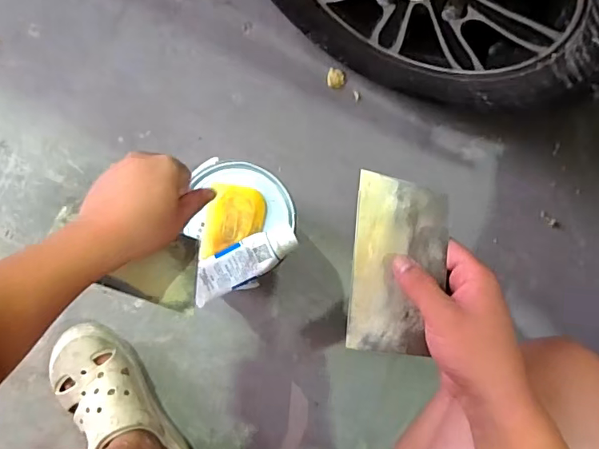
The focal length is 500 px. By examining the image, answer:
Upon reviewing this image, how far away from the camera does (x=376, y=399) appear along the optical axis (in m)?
0.763

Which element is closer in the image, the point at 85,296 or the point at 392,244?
the point at 392,244

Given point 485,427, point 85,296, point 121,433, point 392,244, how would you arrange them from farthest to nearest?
1. point 85,296
2. point 121,433
3. point 392,244
4. point 485,427

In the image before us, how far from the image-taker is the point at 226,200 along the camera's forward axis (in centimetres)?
59.2

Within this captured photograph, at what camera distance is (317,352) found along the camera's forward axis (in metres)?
0.759

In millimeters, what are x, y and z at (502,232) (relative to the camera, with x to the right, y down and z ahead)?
(311, 16, 821)

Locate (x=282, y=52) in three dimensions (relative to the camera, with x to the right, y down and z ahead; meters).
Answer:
(-0.031, -0.256, 0.773)

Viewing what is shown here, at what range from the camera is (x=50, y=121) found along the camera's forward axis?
702 millimetres

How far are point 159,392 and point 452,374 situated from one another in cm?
48.9

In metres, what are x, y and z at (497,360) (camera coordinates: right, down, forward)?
(0.136, 0.097, 0.362)

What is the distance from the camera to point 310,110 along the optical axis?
2.566ft

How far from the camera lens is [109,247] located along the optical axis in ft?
1.232

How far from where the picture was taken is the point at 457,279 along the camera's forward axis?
0.407 meters

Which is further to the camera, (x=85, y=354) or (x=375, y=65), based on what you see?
(x=375, y=65)

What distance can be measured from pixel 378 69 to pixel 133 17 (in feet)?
1.193

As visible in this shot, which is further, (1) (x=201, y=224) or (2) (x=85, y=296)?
(2) (x=85, y=296)

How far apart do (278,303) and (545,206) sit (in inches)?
17.68

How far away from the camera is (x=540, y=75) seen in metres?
0.595

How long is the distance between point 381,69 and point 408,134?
0.123m

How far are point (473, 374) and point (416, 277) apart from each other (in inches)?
3.17

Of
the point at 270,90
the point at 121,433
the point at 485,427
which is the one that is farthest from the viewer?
the point at 270,90

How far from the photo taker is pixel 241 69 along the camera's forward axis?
2.503 ft

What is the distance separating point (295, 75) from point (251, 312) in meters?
0.366
